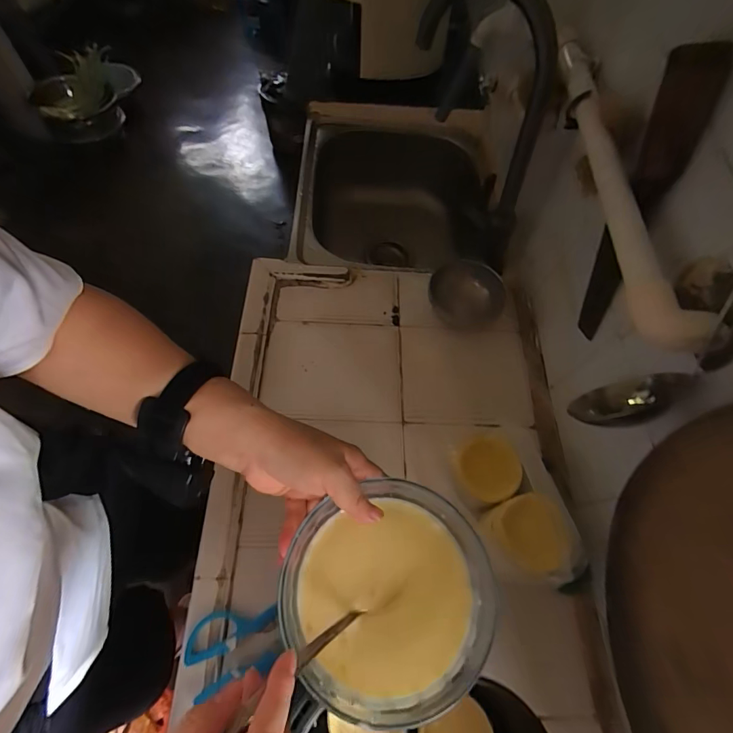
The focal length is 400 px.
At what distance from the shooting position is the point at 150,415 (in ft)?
0.933

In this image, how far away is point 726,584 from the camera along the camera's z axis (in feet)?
0.780

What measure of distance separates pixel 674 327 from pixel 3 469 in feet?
1.419

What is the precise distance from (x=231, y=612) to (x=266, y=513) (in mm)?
100

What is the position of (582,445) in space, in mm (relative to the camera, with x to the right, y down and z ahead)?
(260, 95, 486)

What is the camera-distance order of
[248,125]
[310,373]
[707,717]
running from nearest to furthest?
[707,717]
[310,373]
[248,125]

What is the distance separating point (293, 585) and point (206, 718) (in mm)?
94

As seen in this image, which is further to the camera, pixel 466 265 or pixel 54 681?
pixel 466 265

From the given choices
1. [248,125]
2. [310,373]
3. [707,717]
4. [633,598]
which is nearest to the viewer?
[707,717]

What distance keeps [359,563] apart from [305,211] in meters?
0.598

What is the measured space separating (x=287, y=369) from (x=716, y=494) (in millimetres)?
446

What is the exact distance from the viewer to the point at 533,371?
57.4 cm

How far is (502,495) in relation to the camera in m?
0.438

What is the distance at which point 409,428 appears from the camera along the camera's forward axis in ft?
1.717

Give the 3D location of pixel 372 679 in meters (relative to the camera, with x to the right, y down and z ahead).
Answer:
(0.004, 0.208, 0.268)

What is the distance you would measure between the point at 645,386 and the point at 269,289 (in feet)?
1.560

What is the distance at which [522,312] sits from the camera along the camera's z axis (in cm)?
61.9

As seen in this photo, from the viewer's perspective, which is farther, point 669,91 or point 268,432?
point 669,91

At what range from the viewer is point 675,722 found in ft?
0.852

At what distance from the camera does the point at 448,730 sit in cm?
36.7

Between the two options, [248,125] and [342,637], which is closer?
[342,637]

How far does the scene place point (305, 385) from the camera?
21.47 inches

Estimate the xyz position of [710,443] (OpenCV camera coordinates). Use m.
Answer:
(0.206, 0.046, 0.243)
